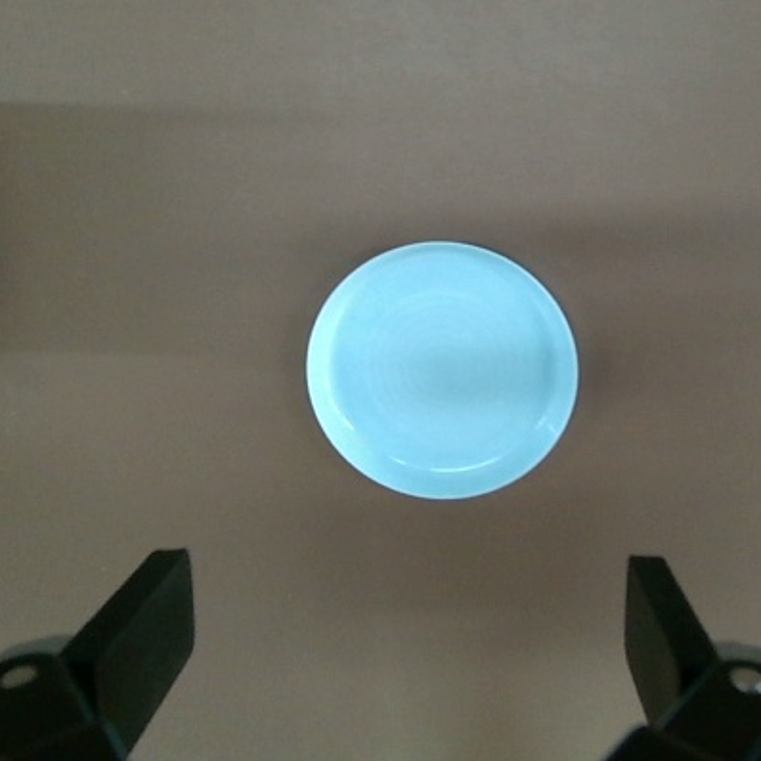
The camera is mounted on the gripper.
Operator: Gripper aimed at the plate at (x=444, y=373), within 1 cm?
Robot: No.
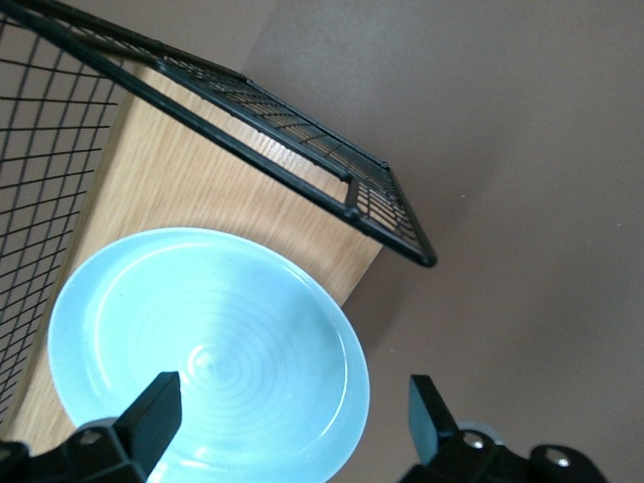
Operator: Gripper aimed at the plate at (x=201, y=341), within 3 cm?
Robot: No.
